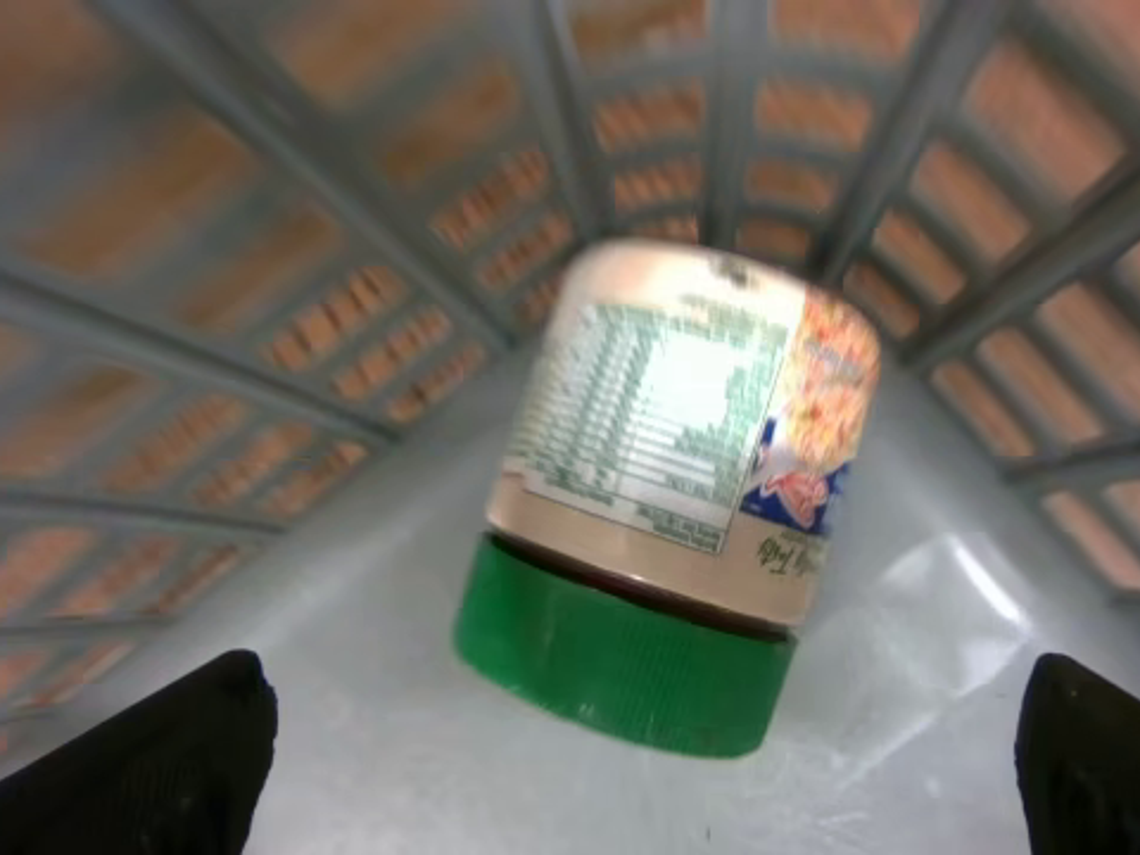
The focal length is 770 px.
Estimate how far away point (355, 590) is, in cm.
20.4
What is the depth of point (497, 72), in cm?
10.9
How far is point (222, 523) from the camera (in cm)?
16.8
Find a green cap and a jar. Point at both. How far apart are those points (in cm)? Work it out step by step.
Green cap: pixel (659, 680), depth ≈ 12.7 cm
Jar: pixel (692, 416), depth ≈ 12.9 cm
Gap in the image plane ≈ 4.4 cm
Depth gap = 12.9 − 12.7 = 0.2 cm
Distance = √(gap in the image plane² + depth gap²) = √(4.4² + 0.2²) = 4.4 cm
